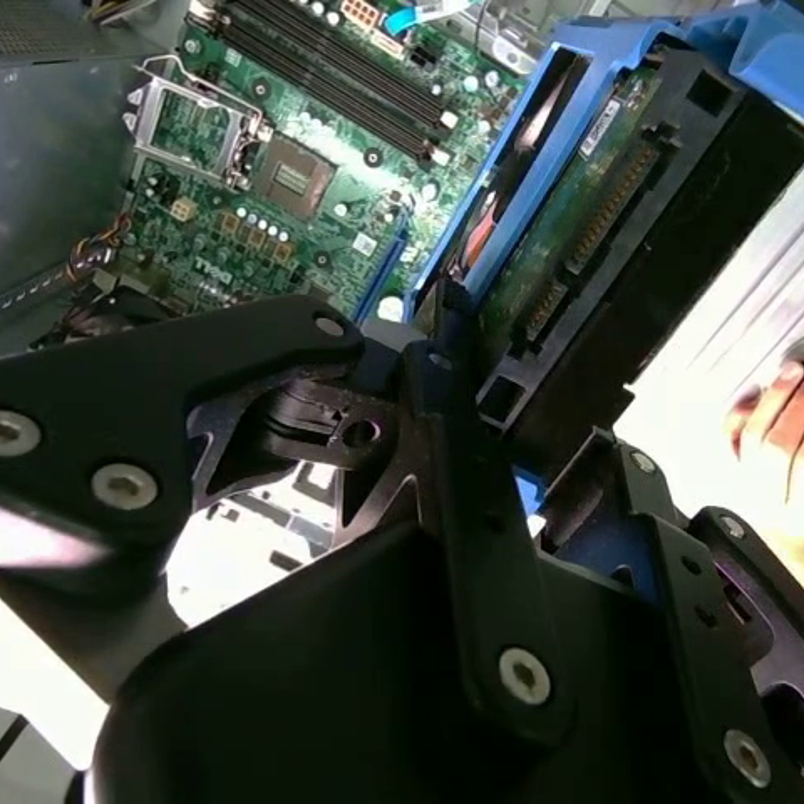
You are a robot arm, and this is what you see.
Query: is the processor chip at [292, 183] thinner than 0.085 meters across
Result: yes
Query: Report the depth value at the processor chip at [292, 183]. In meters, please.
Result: about 0.415 meters
